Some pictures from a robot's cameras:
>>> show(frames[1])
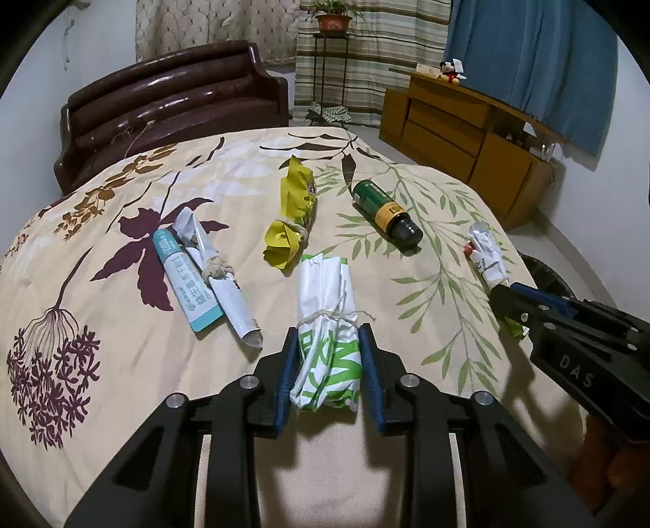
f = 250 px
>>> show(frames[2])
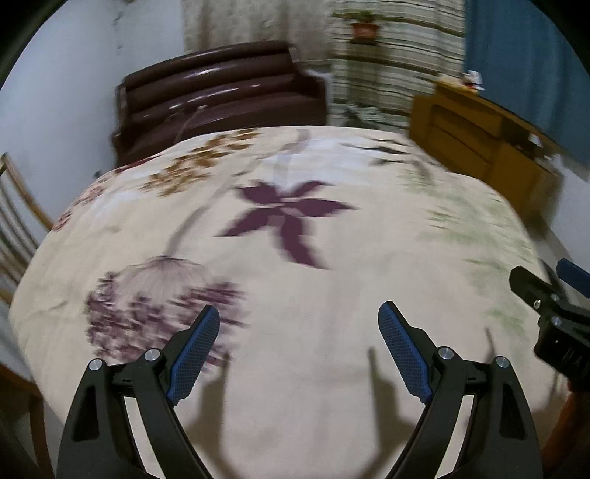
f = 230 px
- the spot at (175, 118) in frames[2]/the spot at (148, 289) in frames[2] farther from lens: the spot at (175, 118) in frames[2]
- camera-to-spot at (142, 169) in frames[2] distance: 32.7 centimeters
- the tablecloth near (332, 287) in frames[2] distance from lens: 16.2 centimeters
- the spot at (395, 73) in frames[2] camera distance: 163.5 centimeters
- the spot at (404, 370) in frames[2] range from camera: 7.6 centimeters
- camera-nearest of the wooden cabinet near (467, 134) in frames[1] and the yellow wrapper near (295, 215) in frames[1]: the yellow wrapper
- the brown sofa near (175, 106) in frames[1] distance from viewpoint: 139.7 centimeters
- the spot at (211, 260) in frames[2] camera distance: 18.0 centimeters
